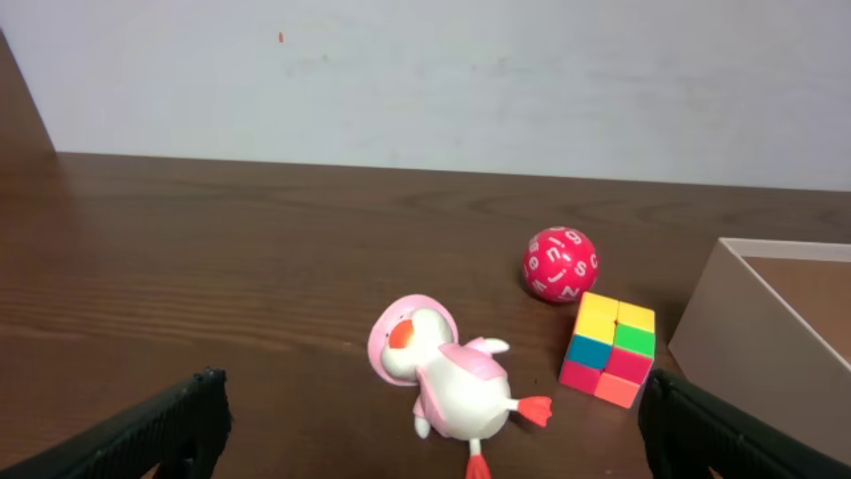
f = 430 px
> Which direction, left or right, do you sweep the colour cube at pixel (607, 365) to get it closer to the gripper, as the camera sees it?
left
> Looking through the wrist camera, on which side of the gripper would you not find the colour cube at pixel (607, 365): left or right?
left
